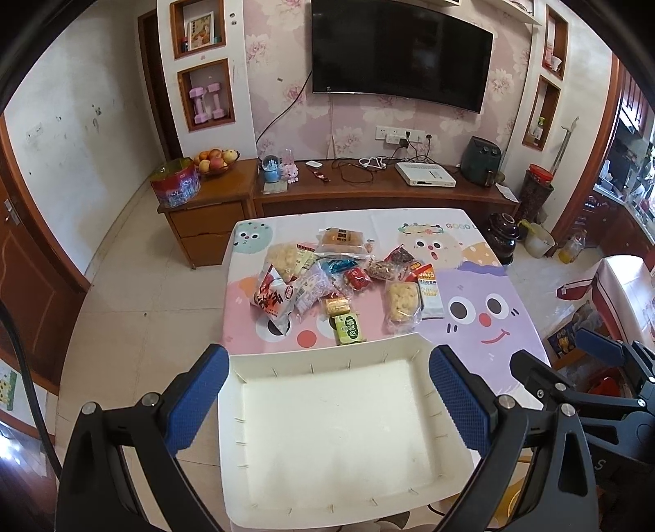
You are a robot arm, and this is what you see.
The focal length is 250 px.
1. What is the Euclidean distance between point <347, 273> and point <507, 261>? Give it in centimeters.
139.6 cm
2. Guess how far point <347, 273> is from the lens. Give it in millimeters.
483 mm
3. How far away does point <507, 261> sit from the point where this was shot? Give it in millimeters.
1310 mm
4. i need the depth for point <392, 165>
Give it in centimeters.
144.7 cm
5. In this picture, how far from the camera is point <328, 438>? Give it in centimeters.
31.9 cm
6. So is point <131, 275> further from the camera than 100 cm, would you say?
yes
